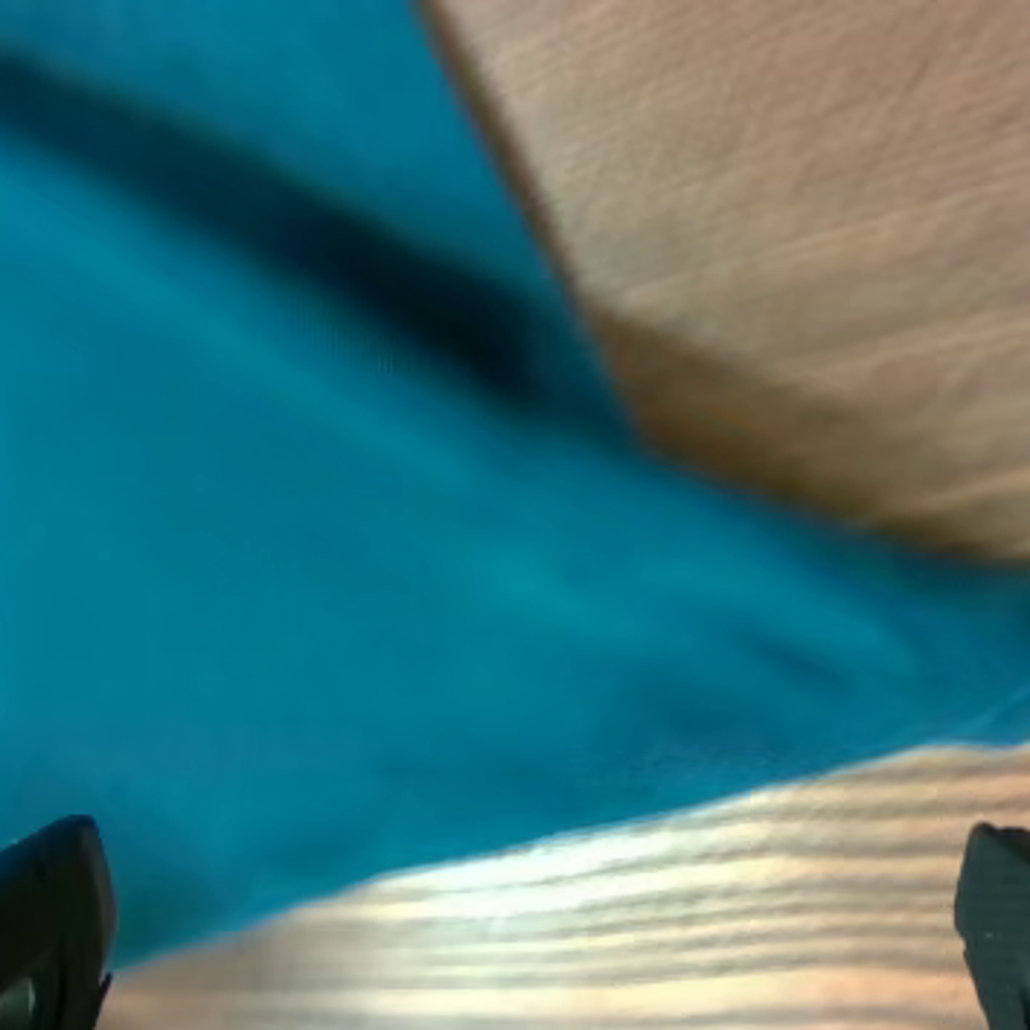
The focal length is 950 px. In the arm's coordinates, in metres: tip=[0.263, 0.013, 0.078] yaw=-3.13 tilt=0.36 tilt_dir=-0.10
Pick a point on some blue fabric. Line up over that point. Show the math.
Blue fabric: pixel (167, 528)
Spot straight below the gripper: (726, 541)
Offset right in the image ≈ -0.134 m
Offset up in the image ≈ -0.019 m
Image right, in the arm's axes = (cos(yaw), sin(yaw)) = (cos(-3.13), sin(-3.13)) = (-1.000, -0.012)
Image up, in the arm's axes = (-sin(yaw), cos(yaw)) = (0.012, -1.000)
Move = offset right × image right + offset up × image up = -0.134 × (-1.000, -0.012) + (-0.019) × (0.012, -1.000) = (0.134, 0.021) m
Target = tip + move = (0.263, 0.013) + (0.134, 0.021) = (0.397, 0.034) m
Distance to move = √(0.134² + 0.021²) = 0.136 m
Lined up already (within 0.02 m)? 0.136 ≥ 0.02, so no
